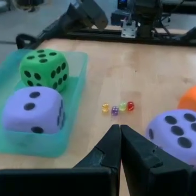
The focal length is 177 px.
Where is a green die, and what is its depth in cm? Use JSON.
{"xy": [44, 68], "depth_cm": 34.7}
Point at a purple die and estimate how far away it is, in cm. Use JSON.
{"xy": [32, 110], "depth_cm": 25.2}
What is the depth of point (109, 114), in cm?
36.1
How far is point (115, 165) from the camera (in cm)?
6.1
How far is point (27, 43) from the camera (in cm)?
60.7
